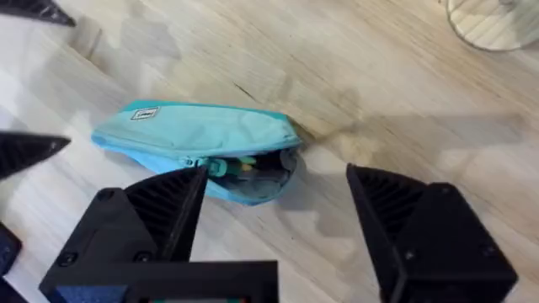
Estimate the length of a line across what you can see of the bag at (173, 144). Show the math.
True size ≈ 22.3 cm
Endpoints: (93, 131), (296, 164)
Apparent size = √((296 − 93)² + (164 − 131)²) = 206 px
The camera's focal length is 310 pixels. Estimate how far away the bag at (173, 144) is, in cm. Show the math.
Depth = focal length × true size / apparent size = 310 × 22.3 / 206 = 33.6 cm
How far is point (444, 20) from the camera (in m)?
0.318
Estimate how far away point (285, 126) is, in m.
0.301
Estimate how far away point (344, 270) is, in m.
0.354
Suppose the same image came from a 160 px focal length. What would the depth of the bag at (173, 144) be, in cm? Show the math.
Depth = focal length × true size / apparent size = 160 × 22.3 / 206 = 17.3 cm
